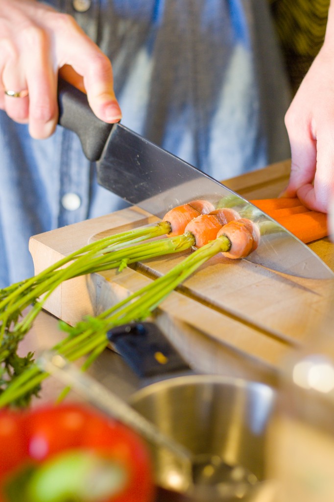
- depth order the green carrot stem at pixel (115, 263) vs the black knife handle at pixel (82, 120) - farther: the black knife handle
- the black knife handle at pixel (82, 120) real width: 3.0 centimeters
